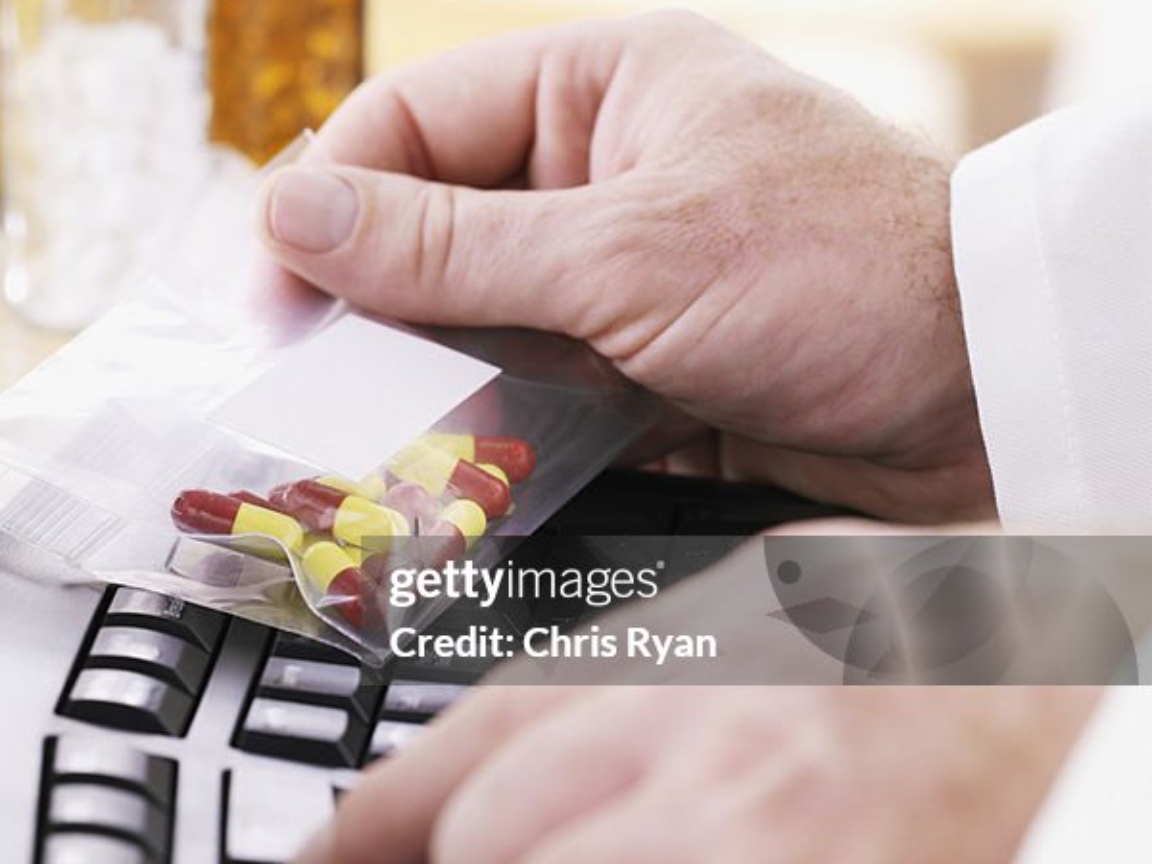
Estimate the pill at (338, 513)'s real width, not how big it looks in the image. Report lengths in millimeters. about 6 mm
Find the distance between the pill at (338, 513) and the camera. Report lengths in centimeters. about 47.2 cm
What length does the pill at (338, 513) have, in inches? about 0.8 in
